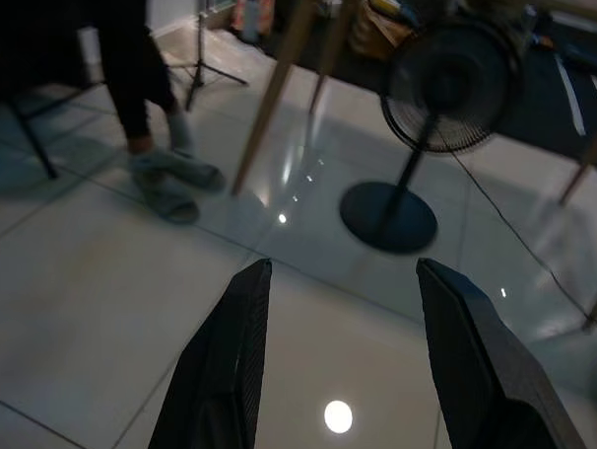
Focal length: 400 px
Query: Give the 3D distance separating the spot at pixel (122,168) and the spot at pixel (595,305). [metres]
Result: I get 1.347 m.
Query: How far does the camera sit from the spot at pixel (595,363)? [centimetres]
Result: Its depth is about 98.2 cm.
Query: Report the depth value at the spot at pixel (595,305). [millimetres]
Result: 1029 mm or so.
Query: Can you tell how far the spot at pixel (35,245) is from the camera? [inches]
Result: I'd say 37.4 in.
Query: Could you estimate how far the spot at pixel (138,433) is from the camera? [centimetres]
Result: Close to 72.6 cm.
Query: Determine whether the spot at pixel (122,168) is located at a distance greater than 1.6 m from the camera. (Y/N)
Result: N.
